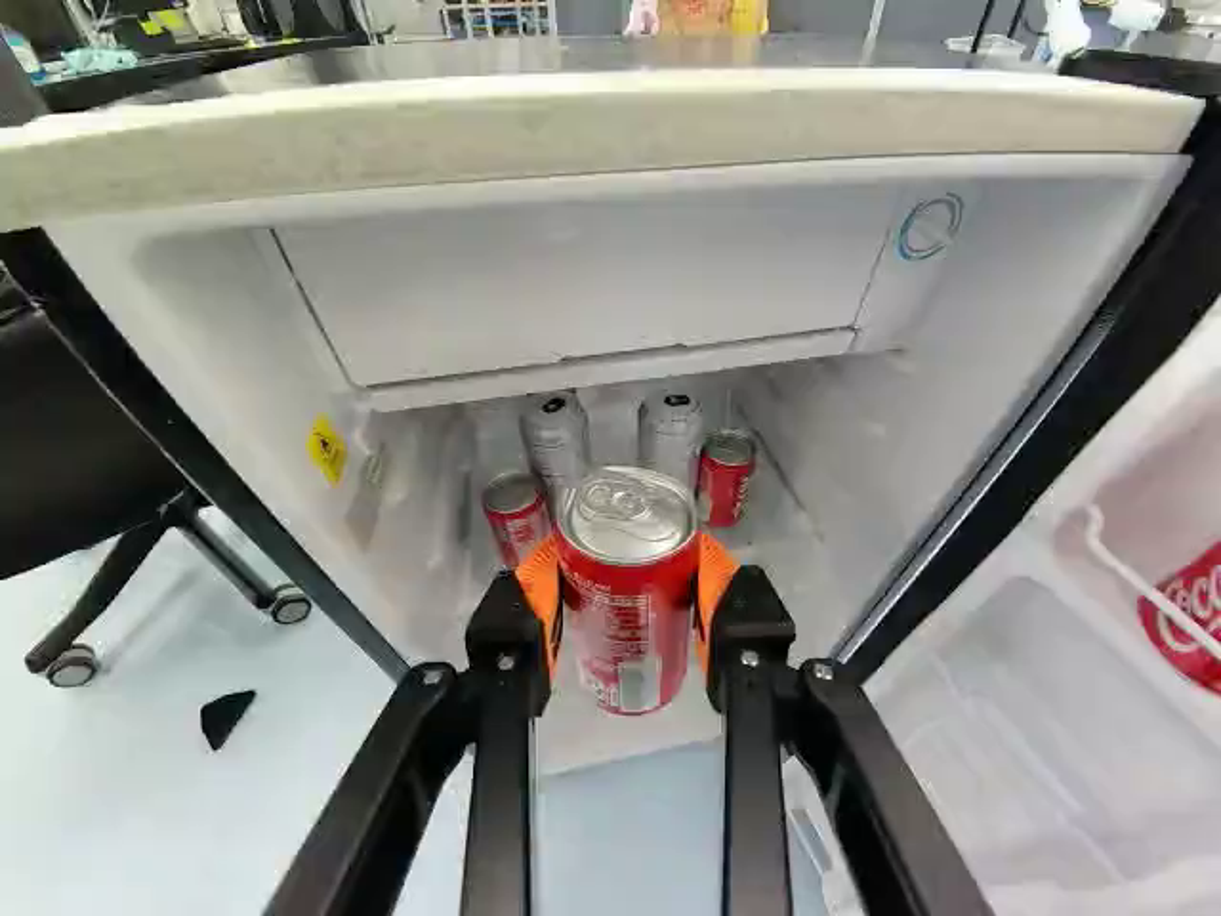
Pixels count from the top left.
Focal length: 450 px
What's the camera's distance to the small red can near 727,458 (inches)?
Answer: 17.8 in, roughly.
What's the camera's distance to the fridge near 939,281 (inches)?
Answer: 11.8 in, roughly.
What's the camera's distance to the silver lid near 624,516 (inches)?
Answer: 6.6 in, roughly.
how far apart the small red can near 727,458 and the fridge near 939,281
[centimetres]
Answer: About 21.8 cm, straight-line.
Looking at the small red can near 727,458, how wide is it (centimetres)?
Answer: My estimate is 5.2 cm.
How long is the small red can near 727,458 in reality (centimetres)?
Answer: About 10.7 cm.
